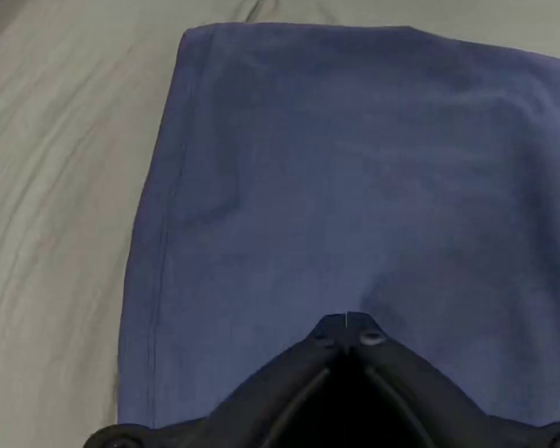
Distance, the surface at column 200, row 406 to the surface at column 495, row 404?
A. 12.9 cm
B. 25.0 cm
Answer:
A. 12.9 cm
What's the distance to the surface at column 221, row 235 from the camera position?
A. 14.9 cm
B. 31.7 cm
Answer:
A. 14.9 cm
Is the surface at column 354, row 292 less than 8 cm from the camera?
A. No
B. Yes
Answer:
A. No
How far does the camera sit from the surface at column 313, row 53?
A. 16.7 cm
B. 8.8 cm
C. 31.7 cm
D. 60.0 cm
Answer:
A. 16.7 cm
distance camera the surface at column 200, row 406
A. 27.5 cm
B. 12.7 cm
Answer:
B. 12.7 cm
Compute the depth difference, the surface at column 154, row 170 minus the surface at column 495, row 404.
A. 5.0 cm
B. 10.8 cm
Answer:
A. 5.0 cm
